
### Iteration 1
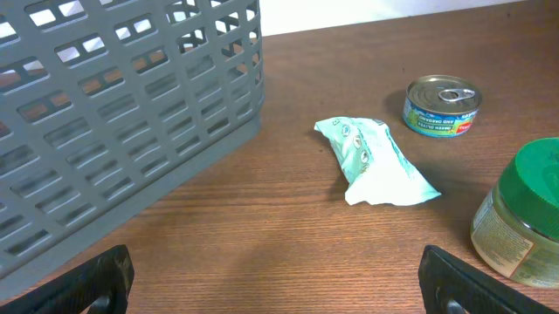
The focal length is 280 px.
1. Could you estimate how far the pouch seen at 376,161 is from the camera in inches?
9.6 inches
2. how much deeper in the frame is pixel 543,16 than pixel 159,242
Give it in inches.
8.2 inches
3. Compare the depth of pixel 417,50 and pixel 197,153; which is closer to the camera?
Pixel 197,153
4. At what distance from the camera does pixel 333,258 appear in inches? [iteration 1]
9.2 inches
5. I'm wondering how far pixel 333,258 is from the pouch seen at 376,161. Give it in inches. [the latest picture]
3.5 inches

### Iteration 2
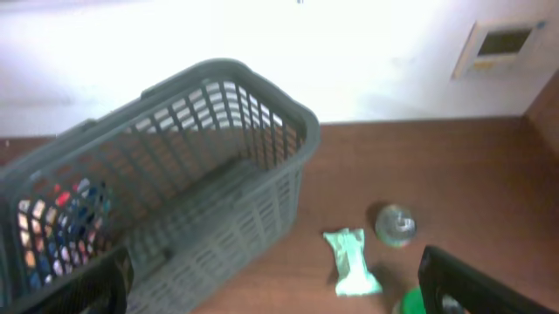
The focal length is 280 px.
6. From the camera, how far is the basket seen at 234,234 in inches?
15.3 inches

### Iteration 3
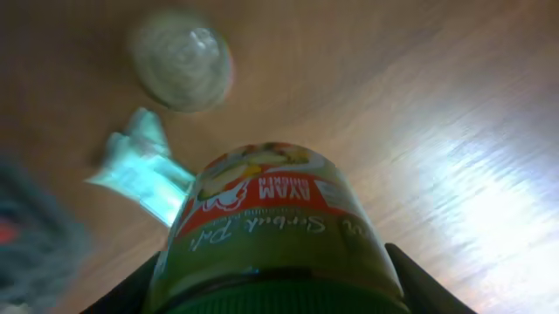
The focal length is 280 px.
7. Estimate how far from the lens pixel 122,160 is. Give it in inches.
9.8 inches
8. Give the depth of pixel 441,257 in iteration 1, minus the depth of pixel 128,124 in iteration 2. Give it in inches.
-15.8 inches
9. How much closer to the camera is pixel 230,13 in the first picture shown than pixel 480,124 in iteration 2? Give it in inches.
19.1 inches
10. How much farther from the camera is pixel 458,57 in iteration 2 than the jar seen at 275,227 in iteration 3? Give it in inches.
22.1 inches
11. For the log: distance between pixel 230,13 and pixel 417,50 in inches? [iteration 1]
13.7 inches
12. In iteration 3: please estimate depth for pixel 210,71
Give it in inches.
8.9 inches
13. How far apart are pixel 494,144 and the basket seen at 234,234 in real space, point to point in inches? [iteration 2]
26.2 inches
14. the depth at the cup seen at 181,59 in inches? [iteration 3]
8.8 inches
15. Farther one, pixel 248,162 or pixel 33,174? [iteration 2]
Pixel 248,162
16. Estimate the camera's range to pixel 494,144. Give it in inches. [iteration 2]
26.7 inches
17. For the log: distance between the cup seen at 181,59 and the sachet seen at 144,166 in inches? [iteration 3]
3.8 inches
